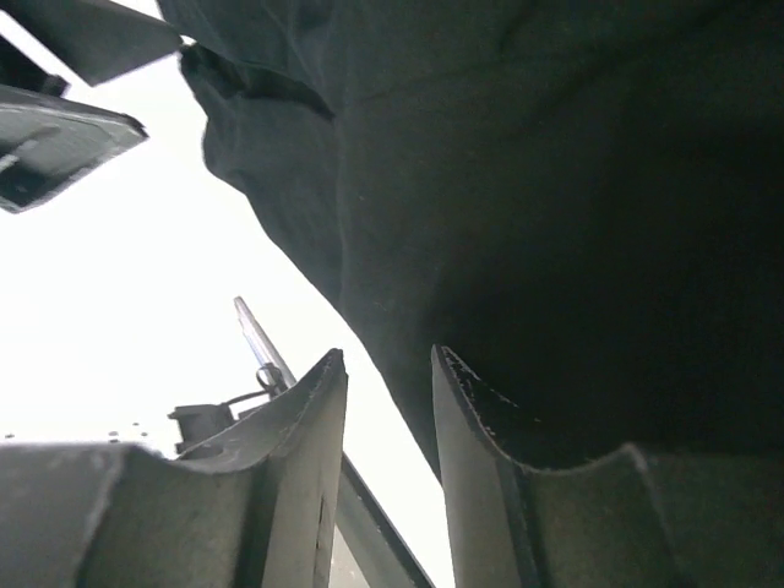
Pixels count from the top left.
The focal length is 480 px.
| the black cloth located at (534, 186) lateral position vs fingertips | right 35 mm |
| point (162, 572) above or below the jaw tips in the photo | below |
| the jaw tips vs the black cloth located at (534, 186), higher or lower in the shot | lower |
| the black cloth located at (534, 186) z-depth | 112 mm |
